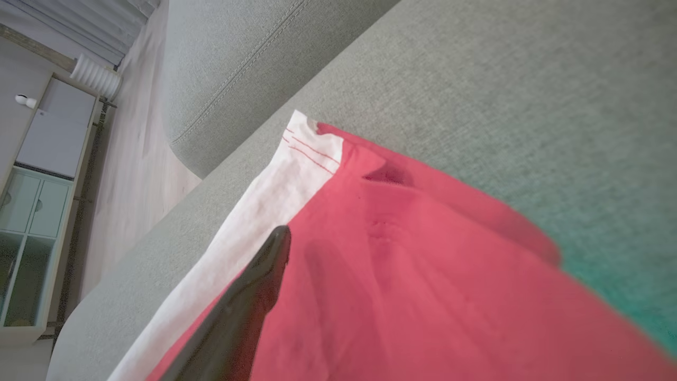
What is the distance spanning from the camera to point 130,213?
1.37 metres

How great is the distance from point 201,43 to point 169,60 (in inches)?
3.61

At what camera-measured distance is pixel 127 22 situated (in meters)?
2.63

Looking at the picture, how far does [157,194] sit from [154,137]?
0.44m

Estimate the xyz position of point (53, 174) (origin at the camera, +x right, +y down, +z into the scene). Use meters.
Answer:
(-1.935, -0.252, 1.679)

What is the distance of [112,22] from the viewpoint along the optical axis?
2582 millimetres

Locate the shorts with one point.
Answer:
(423,275)

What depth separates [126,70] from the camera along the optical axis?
2.51 m

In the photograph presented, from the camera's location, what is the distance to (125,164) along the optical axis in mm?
1643

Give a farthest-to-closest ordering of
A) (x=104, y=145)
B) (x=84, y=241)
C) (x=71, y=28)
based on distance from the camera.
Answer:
(x=71, y=28), (x=104, y=145), (x=84, y=241)

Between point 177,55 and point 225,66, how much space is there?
10.7 cm

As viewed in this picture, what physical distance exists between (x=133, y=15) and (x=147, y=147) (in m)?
2.27

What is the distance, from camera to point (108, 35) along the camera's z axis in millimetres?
2666

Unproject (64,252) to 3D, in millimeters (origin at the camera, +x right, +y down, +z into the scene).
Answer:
(-1771, 262, 1612)

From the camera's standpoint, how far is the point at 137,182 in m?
1.41

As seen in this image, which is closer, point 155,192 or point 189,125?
point 189,125

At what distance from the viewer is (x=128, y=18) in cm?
259.9

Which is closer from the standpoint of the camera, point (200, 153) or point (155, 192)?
point (200, 153)
